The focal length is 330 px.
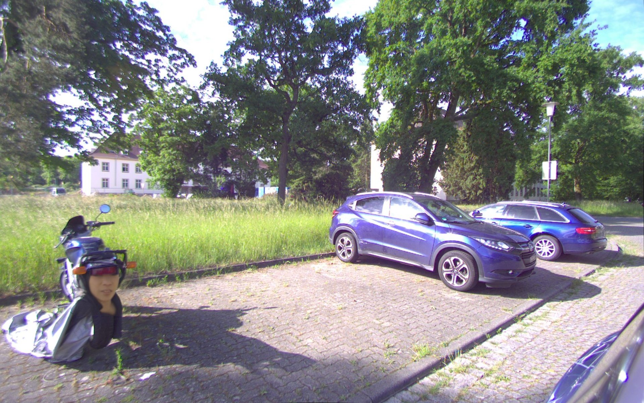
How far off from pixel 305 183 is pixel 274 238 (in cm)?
2677

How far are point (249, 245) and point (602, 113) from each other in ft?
186

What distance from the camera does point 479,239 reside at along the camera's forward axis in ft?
17.6

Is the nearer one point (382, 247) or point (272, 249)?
point (382, 247)

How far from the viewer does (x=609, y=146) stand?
4869 centimetres

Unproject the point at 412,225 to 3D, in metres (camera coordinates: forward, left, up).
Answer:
(6.26, -1.79, -0.50)

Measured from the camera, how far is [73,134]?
21378 millimetres

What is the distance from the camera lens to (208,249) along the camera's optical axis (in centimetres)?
685

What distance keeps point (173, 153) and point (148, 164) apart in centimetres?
678

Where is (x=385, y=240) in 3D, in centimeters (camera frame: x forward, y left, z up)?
(670, -136, -83)

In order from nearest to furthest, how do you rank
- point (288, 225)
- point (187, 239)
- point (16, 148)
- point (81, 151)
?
1. point (187, 239)
2. point (288, 225)
3. point (16, 148)
4. point (81, 151)

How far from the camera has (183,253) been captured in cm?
636

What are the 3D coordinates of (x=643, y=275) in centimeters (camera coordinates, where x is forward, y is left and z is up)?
(680, -664, -153)

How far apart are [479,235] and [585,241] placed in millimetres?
4572

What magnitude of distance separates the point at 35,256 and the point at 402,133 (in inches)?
1228

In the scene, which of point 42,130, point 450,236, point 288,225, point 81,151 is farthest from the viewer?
point 81,151

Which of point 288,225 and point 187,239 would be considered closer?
point 187,239

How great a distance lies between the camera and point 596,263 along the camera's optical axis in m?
8.07

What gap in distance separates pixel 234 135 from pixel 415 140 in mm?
13507

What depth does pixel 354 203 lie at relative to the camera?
7620mm

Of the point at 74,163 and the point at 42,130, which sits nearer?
the point at 42,130

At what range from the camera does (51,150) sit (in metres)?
19.6

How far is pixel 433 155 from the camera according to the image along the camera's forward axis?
24.6 metres
